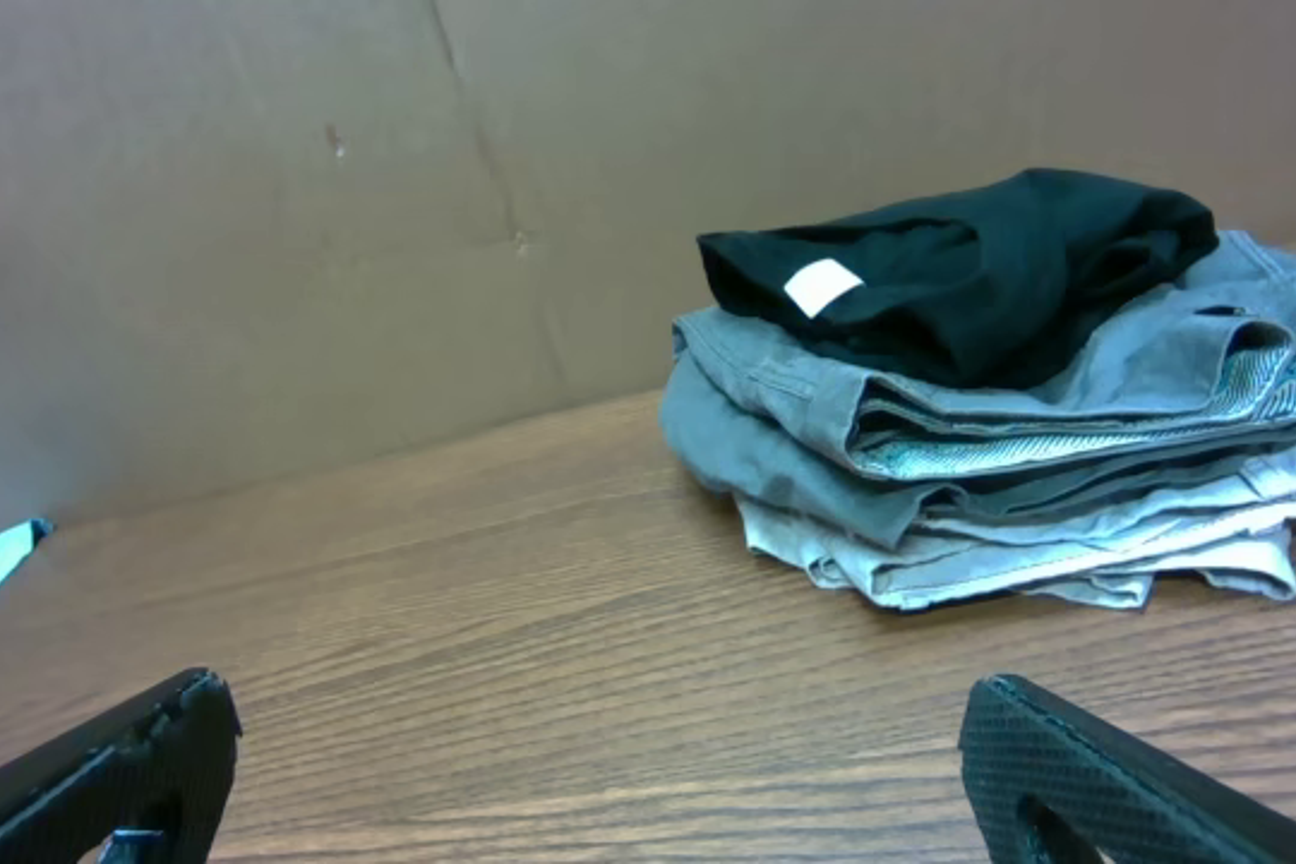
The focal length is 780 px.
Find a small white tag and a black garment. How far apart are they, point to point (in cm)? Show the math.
Small white tag: at (814, 286), depth ≈ 41.9 cm
Black garment: at (997, 265), depth ≈ 35.3 cm
Gap in the image plane ≈ 6.5 cm
Depth gap = 41.9 - 35.3 = 6.6 cm
Total distance = √(gap in the image plane² + depth gap²) = √(6.5² + 6.6²) = 9.3 cm
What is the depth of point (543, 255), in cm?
59.5
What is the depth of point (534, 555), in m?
0.471
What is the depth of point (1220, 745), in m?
0.255
